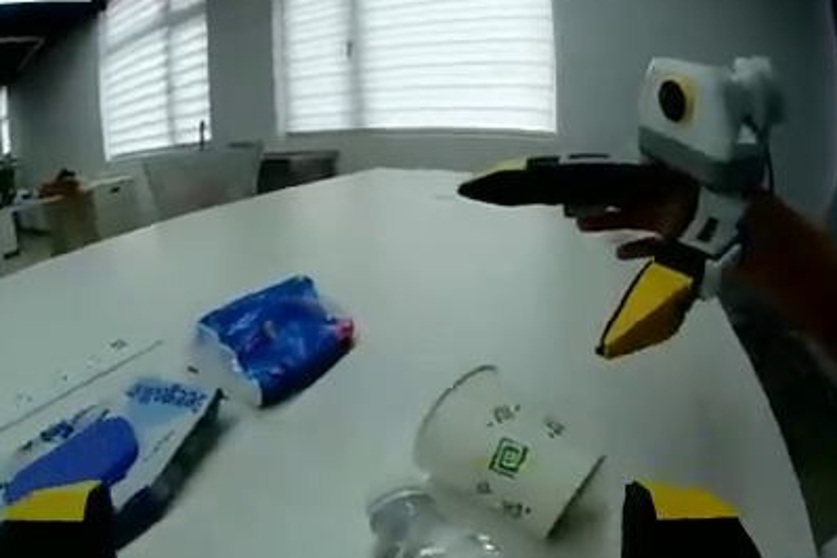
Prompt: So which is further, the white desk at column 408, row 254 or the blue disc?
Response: the white desk

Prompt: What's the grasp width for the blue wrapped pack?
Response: 8.7 cm

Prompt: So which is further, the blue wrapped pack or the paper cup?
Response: the blue wrapped pack

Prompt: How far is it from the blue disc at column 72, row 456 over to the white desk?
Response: 52.1 cm

